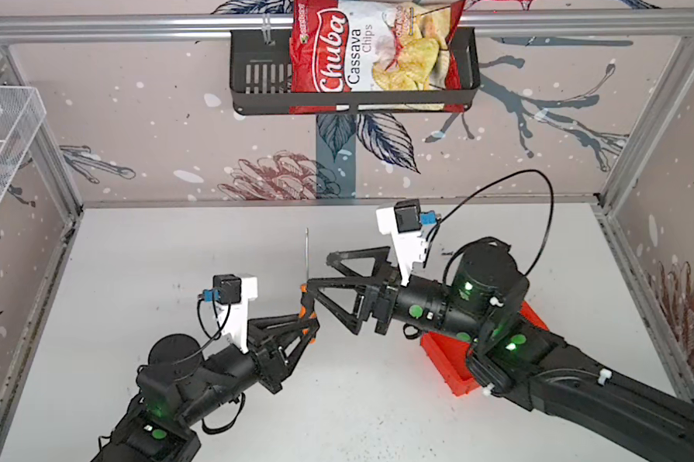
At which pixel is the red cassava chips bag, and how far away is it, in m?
(361, 48), 0.888 m
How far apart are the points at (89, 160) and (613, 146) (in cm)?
110.0
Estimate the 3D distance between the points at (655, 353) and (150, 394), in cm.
88.9
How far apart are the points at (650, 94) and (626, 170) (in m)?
0.178
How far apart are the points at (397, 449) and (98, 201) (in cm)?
83.8
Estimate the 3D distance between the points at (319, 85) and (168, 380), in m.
0.537
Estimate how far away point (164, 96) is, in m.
1.080
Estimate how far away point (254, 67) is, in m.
0.964
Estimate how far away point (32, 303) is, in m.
1.128
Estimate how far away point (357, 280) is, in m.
0.614
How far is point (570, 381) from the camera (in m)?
0.544
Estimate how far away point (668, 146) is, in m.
1.104
